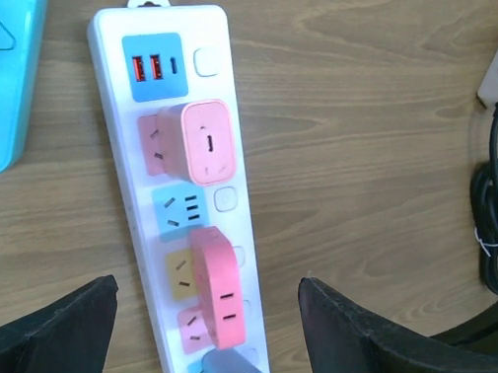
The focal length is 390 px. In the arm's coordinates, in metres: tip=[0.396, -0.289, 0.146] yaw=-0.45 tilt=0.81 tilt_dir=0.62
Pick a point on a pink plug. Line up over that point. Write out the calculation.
Pink plug: at (216, 268)
Going straight down, the gripper lands at: (139, 240)
Error right in the image ≈ 0.025 m
Error up in the image ≈ -0.007 m
Image right, in the arm's axes = (cos(yaw), sin(yaw)) = (cos(-0.45), sin(-0.45)) = (0.900, -0.435)
Image up, in the arm's axes = (-sin(yaw), cos(yaw)) = (0.435, 0.900)
Move = error right * image right + error up * image up = 0.025 * (0.900, -0.435) + (-0.007) * (0.435, 0.900) = (0.019, -0.017) m
Target = tip + move = (0.396, -0.289) + (0.019, -0.017) = (0.415, -0.306) m
Length of the move = sqrt(0.019^2 + (-0.017)^2) = 0.025 m
Lined up to begin with (within 0.02 m)? 0.025 >= 0.02, so no
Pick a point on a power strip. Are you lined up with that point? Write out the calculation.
Power strip: at (162, 58)
Going straight down, the gripper lands at: (139, 240)
Error right in the image ≈ 0.014 m
Error up in the image ≈ 0.104 m
Image right, in the arm's axes = (cos(yaw), sin(yaw)) = (cos(-0.45), sin(-0.45)) = (0.900, -0.435)
Image up, in the arm's axes = (-sin(yaw), cos(yaw)) = (0.435, 0.900)
Move = error right * image right + error up * image up = 0.014 * (0.900, -0.435) + 0.104 * (0.435, 0.900) = (0.058, 0.088) m
Target = tip + move = (0.396, -0.289) + (0.058, 0.088) = (0.454, -0.201) m
Length of the move = sqrt(0.058^2 + 0.088^2) = 0.105 m
Lined up (within 0.02 m)? 0.105 >= 0.02, so no
